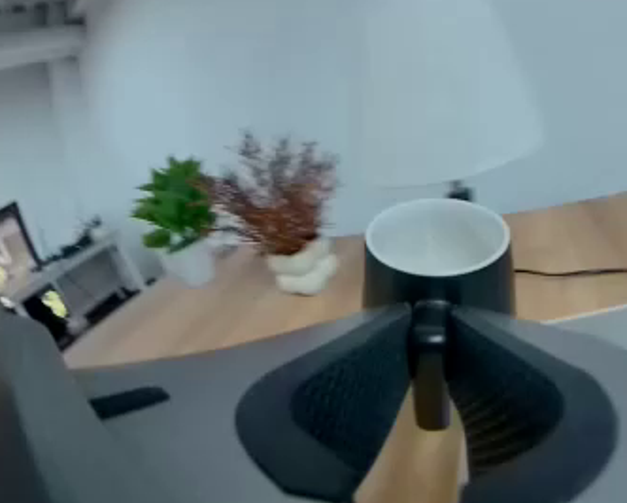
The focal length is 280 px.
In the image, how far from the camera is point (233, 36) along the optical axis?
106.1 cm

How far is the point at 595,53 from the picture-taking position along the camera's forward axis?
390mm

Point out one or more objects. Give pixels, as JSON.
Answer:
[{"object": "black cup", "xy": [437, 250]}]

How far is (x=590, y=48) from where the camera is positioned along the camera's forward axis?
0.394 meters

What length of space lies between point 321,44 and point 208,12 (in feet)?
2.204

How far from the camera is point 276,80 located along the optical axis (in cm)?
103.5

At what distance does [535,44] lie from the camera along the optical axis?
48.3 cm

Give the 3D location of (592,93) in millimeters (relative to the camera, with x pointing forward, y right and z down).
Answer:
(443, 746, -401)

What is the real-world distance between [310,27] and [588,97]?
991 millimetres

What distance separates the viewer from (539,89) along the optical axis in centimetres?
52.9

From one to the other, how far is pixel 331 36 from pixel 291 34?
17.7 cm

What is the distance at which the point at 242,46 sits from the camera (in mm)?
1055

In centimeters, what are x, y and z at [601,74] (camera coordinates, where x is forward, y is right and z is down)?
(40.4, 76.9, -45.3)

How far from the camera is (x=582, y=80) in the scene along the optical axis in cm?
44.4

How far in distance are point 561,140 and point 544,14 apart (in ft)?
1.323
